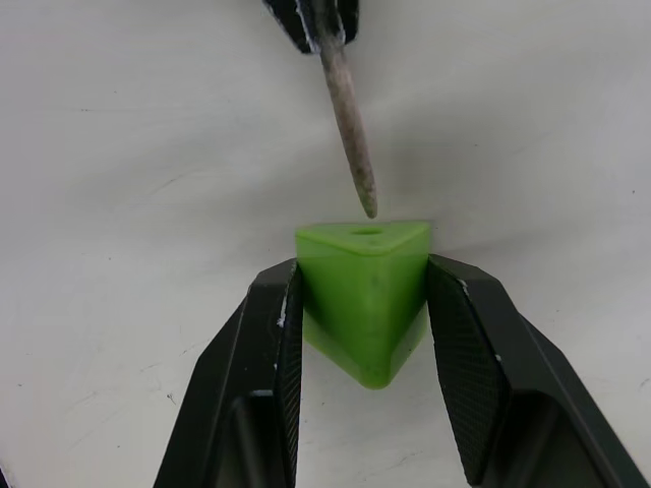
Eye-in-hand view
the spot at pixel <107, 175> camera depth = 10.0 cm
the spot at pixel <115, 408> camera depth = 11.0 cm
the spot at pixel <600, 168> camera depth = 9.3 cm
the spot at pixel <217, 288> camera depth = 10.1 cm
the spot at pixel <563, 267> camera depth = 9.5 cm
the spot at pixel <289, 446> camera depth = 6.6 cm
